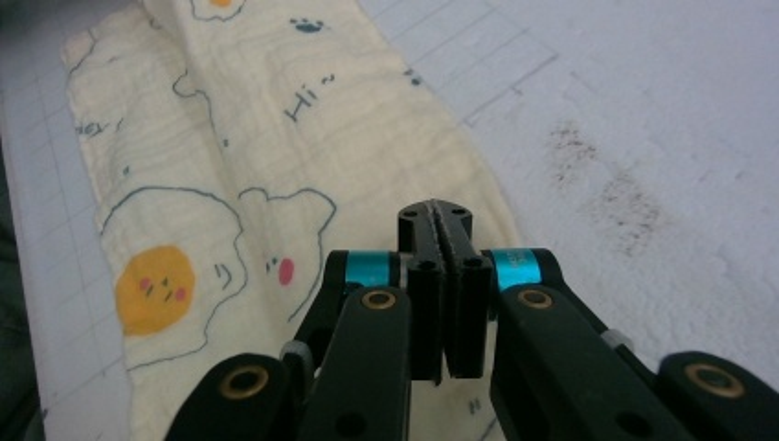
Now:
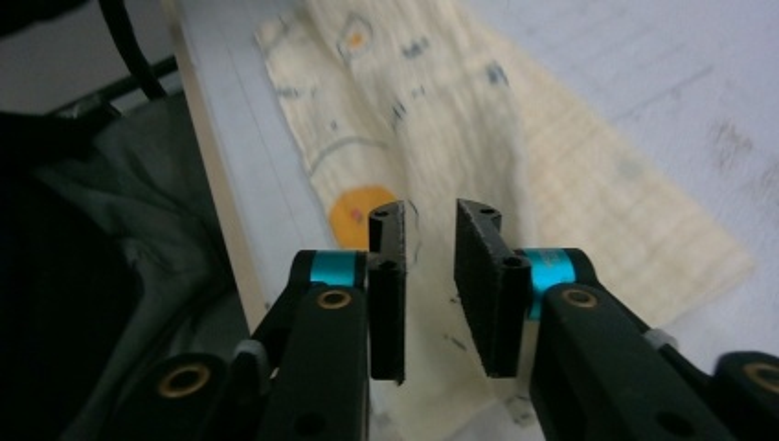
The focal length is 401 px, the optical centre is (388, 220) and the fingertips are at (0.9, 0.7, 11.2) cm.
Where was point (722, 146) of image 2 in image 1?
[563, 156]
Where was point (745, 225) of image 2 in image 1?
[582, 258]
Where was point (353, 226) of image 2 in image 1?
[142, 301]
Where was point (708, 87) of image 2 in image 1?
[551, 81]
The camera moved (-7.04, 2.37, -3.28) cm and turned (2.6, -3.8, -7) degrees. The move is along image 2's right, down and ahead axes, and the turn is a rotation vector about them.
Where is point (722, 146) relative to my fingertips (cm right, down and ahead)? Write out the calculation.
In image 1: (563, 156)
Lens distortion: small
With the camera's turn undone = (563, 156) rotated by (-2.6, 3.8, 7) degrees = (600, 197)
Parallax in x = 600 - 722 = -122 px
Pixels from centre = 600 - 388 = 212 px
Depth = (focal length * move right - pixels from centre * move ahead) / parallax = (401 * (-7.04) - 212 * (-3.28)) / (-122) = (-2823.04 - (-695.36)) / (-122) = -2127.68 / (-122) = 17.4 cm
Right of the camera: about 14.7 cm
Down from the camera: about -3.2 cm
Offset = (right, down, depth) - fingertips = (14.7, -3.2, 17.4) - (0.9, 0.7, 11.2) = (13.8, -3.9, 6.2) cm
Is that point where the fingertips would close? no
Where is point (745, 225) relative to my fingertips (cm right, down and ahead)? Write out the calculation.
In image 1: (582, 258)
Lens distortion: small
With the camera's turn undone = (582, 258) rotated by (-2.6, 3.8, 7) degrees = (610, 304)
Parallax in x = 610 - 745 = -135 px
Pixels from centre = 610 - 388 = 222 px
Depth = (focal length * move right - pixels from centre * move ahead) / parallax = (401 * (-7.04) - 222 * (-3.28)) / (-135) = (-2823.04 - (-728.16)) / (-135) = -2094.88 / (-135) = 15.5 cm
Right of the camera = (x - centre x) * depth / focal length = (745 - 388) * 15.5 / 401 = 13.8 cm
Down from the camera = (y - centre y) * depth / focal length = (225 - 220) * 15.5 / 401 = 0.2 cm
Offset = (right, down, depth) - fingertips = (13.8, 0.2, 15.5) - (0.9, 0.7, 11.2) = (12.9, -0.5, 4.3) cm
Is that point where the fingertips would close? no
